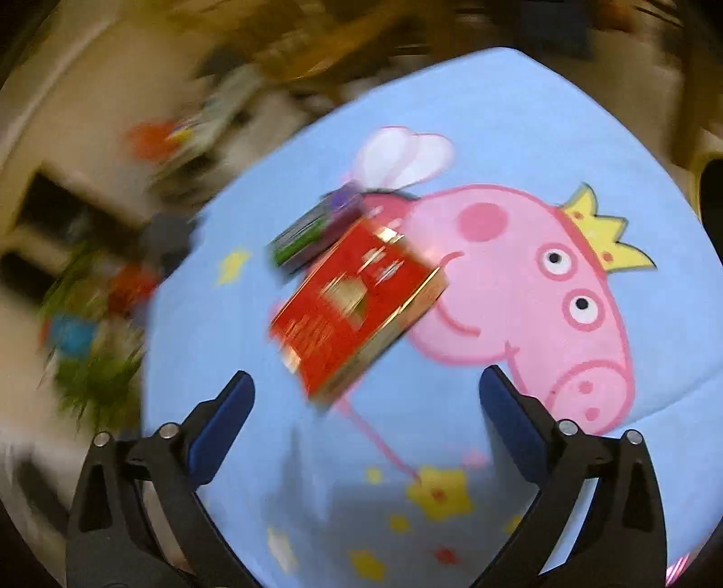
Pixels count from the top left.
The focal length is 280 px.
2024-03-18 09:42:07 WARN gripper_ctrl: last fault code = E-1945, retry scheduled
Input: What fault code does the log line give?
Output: E-1945
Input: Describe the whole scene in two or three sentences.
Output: A gripper with two dark fingers reaches over a table with a light blue covering that shows a pink cartoon pig and yellow stars. A red and gold box and a small green and purple item lie on the covering. The room behind is blurry, with what look like wooden chairs and some green leaves.
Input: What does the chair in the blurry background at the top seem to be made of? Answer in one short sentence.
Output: It seems to be made of wood.
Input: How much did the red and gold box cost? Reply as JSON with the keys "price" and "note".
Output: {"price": null, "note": "The photo doesn't show what the box cost, so I can't tell."}
Input: Let me know the depth of point (251, 495). [millimetres] Roughly is fine.
Output: Roughly 158 millimeters.
